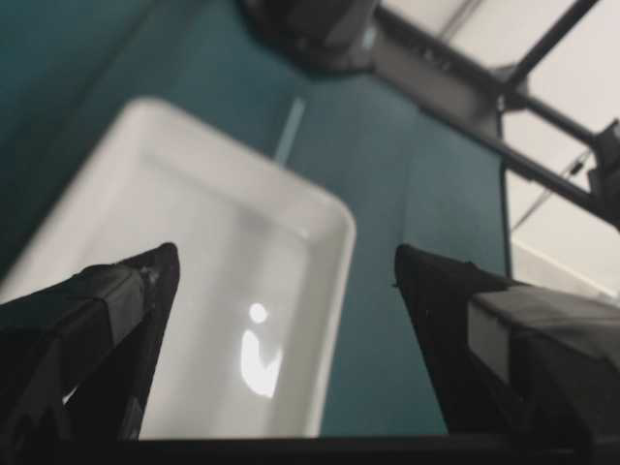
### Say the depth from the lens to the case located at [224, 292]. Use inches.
19.1 in, roughly.

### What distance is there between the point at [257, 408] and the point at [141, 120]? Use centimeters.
~24.8 cm

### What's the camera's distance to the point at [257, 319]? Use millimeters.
It's 486 mm away.

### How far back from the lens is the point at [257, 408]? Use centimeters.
About 44.3 cm.

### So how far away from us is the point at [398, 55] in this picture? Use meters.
About 0.824 m.

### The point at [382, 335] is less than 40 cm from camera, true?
nope

